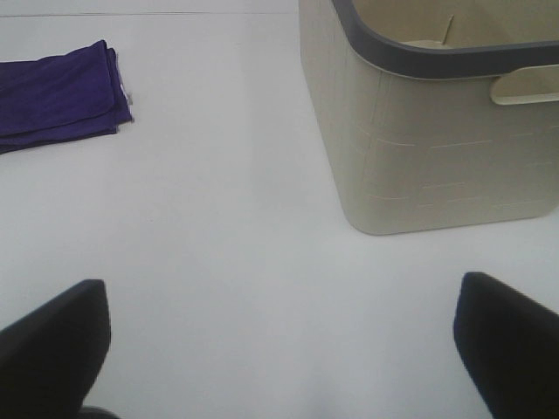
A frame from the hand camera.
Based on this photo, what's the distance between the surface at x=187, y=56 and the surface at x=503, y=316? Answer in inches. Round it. Approx. 23 inches
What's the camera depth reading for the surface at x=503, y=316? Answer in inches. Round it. Approx. 4 inches
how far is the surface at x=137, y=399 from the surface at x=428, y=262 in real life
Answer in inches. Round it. Approx. 11 inches
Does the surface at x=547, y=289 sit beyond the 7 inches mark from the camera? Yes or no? Yes
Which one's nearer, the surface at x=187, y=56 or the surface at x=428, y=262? The surface at x=428, y=262
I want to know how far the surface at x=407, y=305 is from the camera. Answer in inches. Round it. Approx. 15 inches
